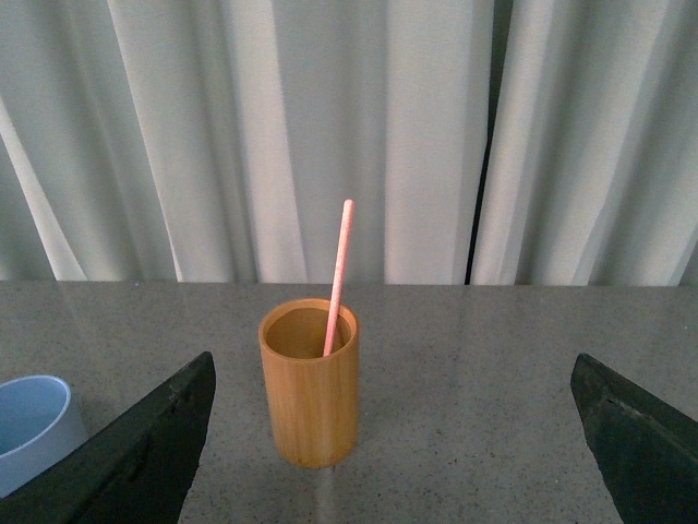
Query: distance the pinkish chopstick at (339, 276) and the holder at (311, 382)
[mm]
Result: 92
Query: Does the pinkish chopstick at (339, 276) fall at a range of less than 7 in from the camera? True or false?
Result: false
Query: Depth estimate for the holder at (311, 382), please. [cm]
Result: 32.7
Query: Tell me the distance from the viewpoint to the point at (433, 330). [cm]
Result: 55.7
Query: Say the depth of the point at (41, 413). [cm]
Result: 35.5
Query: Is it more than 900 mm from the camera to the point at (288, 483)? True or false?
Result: false
